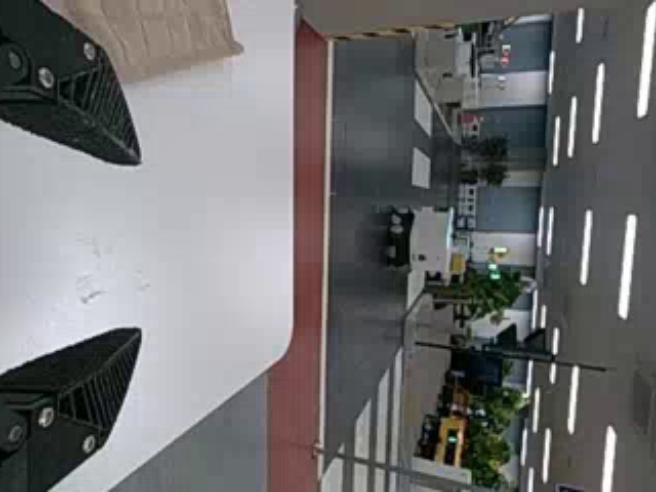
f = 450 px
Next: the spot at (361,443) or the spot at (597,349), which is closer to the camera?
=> The spot at (361,443).
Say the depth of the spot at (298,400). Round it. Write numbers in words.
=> Two hundred eighty-four centimetres.
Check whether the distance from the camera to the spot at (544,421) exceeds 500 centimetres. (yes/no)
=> Yes.
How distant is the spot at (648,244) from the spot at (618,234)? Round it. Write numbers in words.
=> One hundred twenty centimetres.
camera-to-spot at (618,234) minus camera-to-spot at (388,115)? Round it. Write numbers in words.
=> One hundred twelve centimetres.
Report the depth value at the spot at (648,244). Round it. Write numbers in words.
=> Four hundred ninety-three centimetres.
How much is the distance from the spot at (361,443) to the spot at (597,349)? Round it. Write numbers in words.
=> Four hundred seventeen centimetres.
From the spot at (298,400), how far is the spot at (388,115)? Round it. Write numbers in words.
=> Three hundred thirty-one centimetres.
